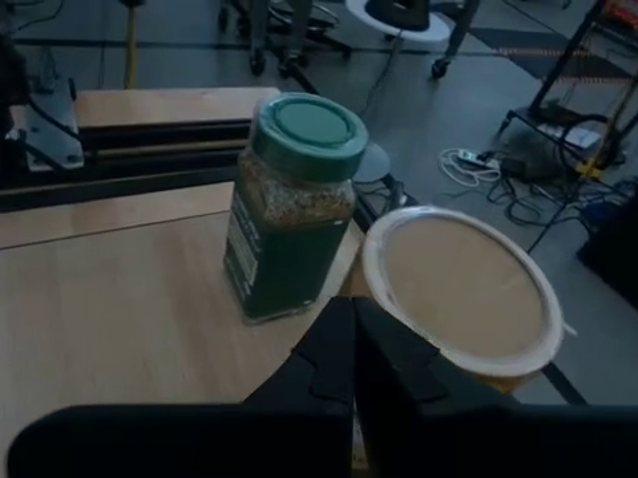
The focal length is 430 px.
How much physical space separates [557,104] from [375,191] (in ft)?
4.921

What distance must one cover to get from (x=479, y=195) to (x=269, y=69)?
1.309 m

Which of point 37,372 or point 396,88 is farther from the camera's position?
point 396,88

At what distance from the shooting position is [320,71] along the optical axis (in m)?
2.527

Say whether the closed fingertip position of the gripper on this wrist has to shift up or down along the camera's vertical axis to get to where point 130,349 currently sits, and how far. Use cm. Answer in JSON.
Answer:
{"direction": "down", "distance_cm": 3.3}

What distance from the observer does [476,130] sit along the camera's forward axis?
8.113 feet

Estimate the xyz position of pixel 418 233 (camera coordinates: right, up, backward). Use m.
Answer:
(0.031, 0.002, -0.137)

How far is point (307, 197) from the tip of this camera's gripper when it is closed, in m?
0.071

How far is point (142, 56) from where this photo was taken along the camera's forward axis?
2177mm

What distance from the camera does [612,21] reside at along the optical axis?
3.777m

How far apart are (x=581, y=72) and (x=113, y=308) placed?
3907mm

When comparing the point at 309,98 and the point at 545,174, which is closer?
the point at 309,98

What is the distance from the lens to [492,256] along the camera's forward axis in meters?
0.136

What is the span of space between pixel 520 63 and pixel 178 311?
3.794m

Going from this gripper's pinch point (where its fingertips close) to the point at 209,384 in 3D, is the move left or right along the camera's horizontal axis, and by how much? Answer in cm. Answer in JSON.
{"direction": "left", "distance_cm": 5.9}

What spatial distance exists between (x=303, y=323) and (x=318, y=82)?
2359mm

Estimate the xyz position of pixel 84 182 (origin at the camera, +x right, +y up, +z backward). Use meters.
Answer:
(-0.255, 0.061, -0.464)

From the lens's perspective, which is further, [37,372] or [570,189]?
[570,189]

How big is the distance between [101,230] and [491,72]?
11.360 feet

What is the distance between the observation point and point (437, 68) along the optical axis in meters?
2.854

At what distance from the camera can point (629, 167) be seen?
2.349 m

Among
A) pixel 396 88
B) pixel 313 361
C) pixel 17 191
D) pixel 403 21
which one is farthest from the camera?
pixel 396 88

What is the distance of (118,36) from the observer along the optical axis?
2264 mm

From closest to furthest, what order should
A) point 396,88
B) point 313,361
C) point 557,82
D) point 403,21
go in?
point 313,361, point 403,21, point 396,88, point 557,82

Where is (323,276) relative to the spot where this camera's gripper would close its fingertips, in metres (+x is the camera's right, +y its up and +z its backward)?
(-0.006, 0.000, -0.108)

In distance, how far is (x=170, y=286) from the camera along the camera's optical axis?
0.228 m

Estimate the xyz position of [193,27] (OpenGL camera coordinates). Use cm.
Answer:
(-74.5, 125.6, -254.3)
